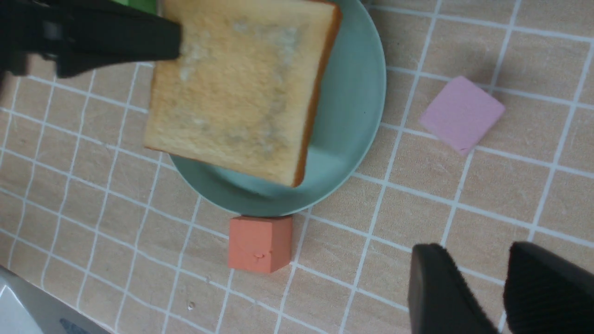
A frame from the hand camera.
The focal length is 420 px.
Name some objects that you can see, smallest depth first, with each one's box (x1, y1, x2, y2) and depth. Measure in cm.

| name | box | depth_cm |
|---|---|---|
| pink block | [420, 76, 505, 156] | 24.8 |
| orange block | [228, 216, 292, 273] | 29.4 |
| teal plate | [171, 0, 386, 217] | 30.5 |
| silver metal object | [0, 266, 109, 334] | 42.3 |

